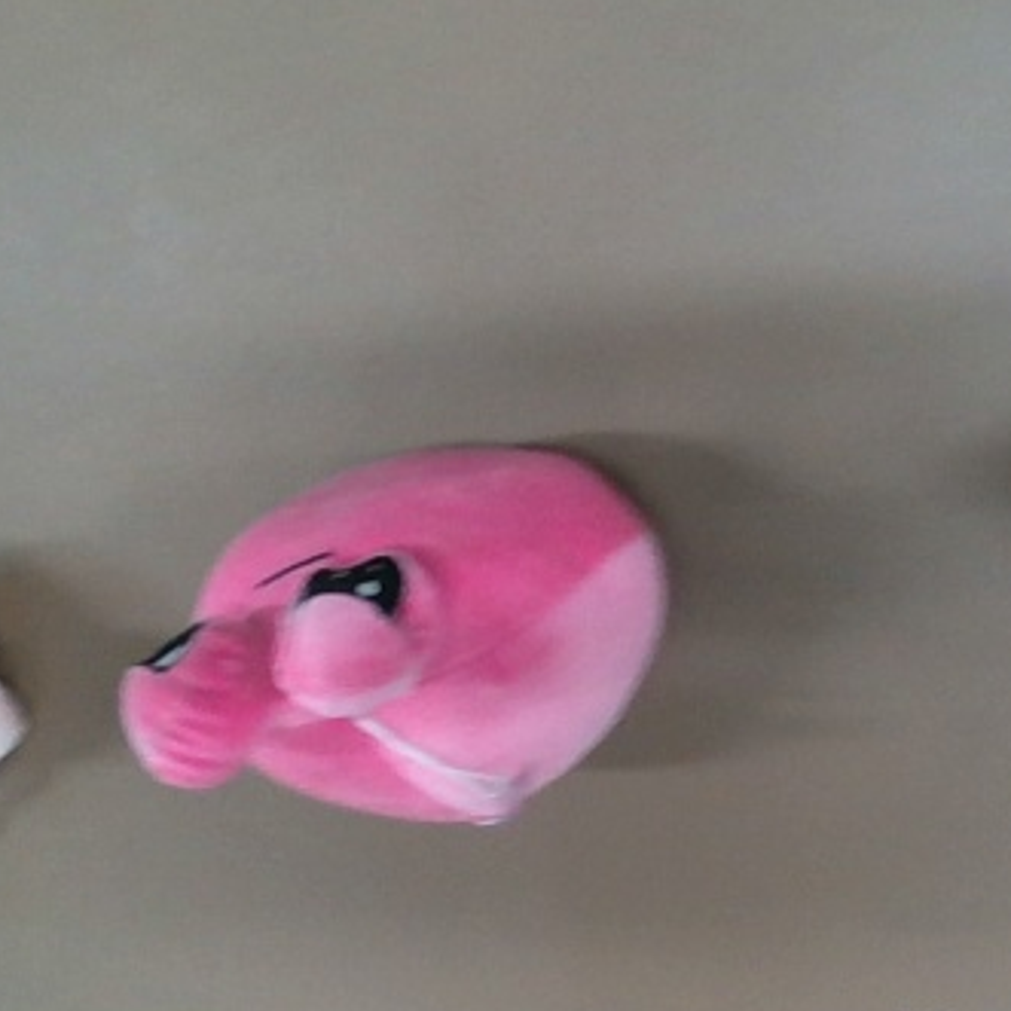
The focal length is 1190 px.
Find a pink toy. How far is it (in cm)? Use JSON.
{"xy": [416, 642], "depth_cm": 36.6}
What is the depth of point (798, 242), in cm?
46.1
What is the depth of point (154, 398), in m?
0.552
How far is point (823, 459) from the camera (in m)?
0.485
